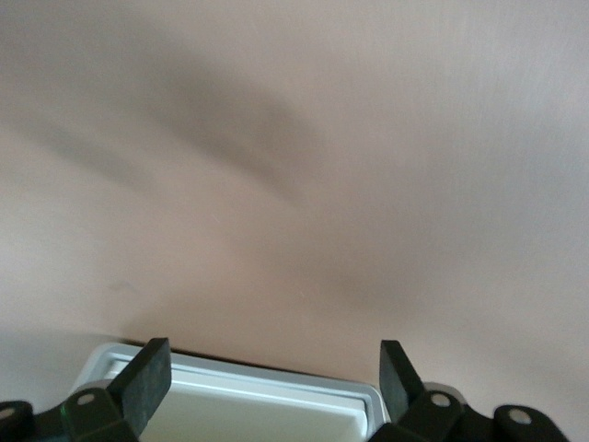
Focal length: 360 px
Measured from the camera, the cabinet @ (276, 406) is thirty-six centimetres away.
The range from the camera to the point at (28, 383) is forty-one centimetres.
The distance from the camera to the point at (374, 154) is twenty-two centimetres.
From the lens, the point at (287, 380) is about thirty-six centimetres away.
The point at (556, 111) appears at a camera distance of twenty centimetres.
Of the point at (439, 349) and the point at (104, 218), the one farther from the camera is the point at (439, 349).
